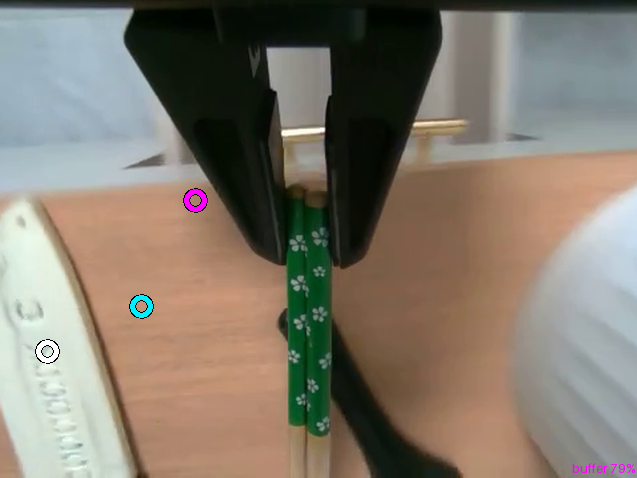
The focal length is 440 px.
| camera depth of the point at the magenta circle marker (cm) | 18 |
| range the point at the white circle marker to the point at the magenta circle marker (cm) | 9 |
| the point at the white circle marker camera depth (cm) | 19 |
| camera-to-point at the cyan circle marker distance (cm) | 19 |
